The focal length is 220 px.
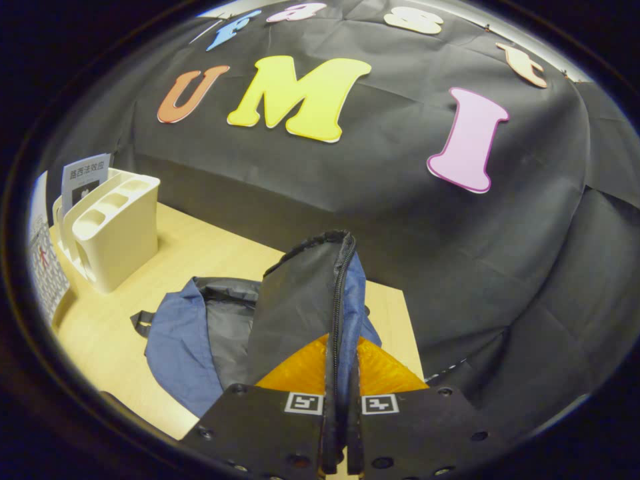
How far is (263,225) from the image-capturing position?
59.9 cm

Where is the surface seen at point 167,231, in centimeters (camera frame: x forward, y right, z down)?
(54.8, -46.5, -4.4)

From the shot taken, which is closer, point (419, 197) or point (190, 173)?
point (419, 197)

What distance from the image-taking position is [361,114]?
1.414 feet

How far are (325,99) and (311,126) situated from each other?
9.1 cm

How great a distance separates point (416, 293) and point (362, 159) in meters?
0.423

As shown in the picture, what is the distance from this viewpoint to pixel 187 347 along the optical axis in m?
0.242

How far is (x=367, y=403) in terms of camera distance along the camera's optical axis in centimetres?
5.6

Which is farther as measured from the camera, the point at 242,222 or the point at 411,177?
the point at 242,222

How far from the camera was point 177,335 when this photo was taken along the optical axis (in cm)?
25.0

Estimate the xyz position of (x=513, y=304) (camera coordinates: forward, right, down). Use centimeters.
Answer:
(43.0, 56.6, 19.9)

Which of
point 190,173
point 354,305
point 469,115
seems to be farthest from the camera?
point 190,173

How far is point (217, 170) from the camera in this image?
0.569m

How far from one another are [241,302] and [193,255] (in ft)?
0.735

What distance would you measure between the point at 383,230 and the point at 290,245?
10.09 inches

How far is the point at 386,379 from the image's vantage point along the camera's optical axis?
7.9 centimetres

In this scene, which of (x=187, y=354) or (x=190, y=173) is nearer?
(x=187, y=354)

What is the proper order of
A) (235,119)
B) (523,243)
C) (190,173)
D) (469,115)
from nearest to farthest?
(469,115) < (523,243) < (235,119) < (190,173)

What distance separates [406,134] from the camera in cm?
41.3

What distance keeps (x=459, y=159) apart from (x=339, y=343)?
48.6 centimetres

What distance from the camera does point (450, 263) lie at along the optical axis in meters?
0.487

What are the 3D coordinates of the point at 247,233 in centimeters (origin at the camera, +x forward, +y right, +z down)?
(62.8, -21.4, -2.7)

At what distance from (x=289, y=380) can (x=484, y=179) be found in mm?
539
